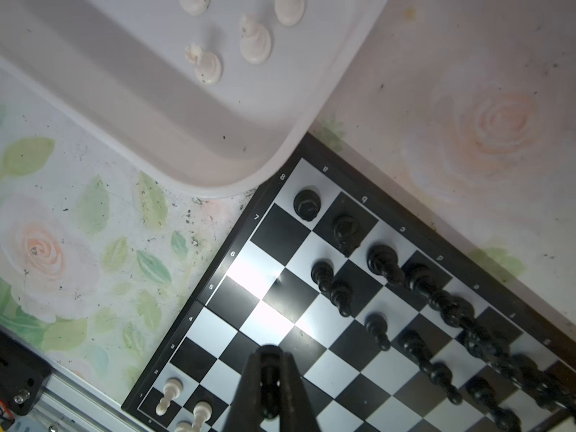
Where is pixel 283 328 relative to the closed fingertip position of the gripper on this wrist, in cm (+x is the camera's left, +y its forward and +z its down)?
(-0.4, 9.3, 2.7)

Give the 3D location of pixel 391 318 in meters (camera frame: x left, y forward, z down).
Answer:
(-0.074, 0.179, 0.071)

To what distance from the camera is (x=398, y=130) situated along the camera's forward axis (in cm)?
17.1

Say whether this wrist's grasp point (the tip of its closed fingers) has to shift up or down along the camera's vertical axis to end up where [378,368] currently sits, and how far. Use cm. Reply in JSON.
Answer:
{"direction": "down", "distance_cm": 5.6}

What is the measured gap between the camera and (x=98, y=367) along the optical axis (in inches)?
8.67

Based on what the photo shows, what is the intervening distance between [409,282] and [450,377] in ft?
0.26

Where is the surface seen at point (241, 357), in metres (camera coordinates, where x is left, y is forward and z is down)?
(0.038, 0.191, 0.108)

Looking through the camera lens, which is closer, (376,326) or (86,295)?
(376,326)

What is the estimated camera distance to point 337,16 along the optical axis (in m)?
0.15

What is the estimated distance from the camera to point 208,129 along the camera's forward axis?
17.1 centimetres

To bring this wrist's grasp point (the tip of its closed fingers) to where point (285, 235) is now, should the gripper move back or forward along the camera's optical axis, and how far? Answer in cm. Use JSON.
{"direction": "forward", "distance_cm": 7.9}

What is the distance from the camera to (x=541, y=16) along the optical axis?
0.16m

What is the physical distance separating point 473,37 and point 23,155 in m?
0.33

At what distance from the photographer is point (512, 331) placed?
0.580ft

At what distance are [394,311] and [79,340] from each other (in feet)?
0.94

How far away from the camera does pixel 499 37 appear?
0.525 ft

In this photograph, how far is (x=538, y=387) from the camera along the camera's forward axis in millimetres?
166

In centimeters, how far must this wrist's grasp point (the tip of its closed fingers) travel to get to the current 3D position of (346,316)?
7.7

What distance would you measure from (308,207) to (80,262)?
0.20 m

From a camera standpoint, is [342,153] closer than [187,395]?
Yes

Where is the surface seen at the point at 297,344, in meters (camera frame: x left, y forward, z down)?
(-0.007, 0.186, 0.095)

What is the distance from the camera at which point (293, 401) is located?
66mm

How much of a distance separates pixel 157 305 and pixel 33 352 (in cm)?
15.5

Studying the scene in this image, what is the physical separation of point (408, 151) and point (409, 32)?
0.219 feet
